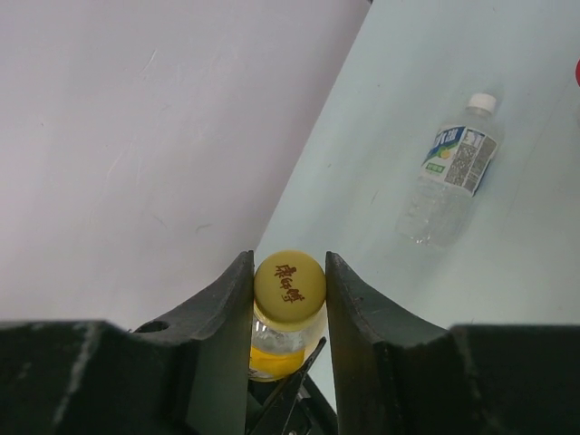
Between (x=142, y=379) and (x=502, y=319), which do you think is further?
(x=502, y=319)

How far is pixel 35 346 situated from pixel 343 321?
76 mm

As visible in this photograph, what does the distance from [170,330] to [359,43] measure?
75.4 cm

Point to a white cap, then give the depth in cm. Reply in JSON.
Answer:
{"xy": [482, 101], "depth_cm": 42.5}

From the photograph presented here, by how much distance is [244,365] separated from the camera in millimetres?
111

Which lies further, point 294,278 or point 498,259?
point 498,259

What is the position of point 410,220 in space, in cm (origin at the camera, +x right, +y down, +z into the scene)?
(14.7, 0.1, 44.6)

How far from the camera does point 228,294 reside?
0.098 m

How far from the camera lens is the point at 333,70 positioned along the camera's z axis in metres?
0.783

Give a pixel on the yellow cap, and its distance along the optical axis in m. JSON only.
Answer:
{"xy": [288, 284], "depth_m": 0.136}

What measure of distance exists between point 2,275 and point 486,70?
2.812 ft

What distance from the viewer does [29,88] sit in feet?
1.773

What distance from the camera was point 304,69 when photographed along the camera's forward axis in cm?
75.1

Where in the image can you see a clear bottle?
[450, 173]

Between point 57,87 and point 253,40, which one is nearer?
point 57,87

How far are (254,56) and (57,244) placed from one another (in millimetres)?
515

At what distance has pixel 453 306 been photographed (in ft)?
1.436

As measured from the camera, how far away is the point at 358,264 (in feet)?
1.879

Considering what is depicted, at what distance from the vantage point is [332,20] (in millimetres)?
735

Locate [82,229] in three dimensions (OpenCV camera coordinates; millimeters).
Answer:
(-401, 19, 664)

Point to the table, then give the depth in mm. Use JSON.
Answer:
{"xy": [507, 290], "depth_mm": 395}
